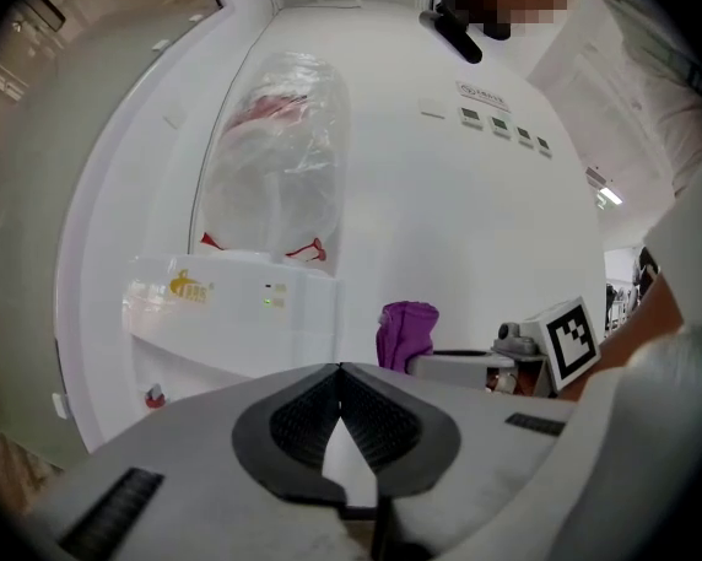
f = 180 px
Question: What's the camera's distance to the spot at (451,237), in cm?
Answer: Estimated at 47 cm.

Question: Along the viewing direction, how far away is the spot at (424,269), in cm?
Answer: Close to 46 cm.

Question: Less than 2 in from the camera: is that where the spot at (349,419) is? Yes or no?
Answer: No.

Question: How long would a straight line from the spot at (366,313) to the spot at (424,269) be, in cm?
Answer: The distance is about 19 cm.

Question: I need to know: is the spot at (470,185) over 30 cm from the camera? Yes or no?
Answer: Yes.

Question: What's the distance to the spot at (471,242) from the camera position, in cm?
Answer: It's roughly 47 cm from the lens.

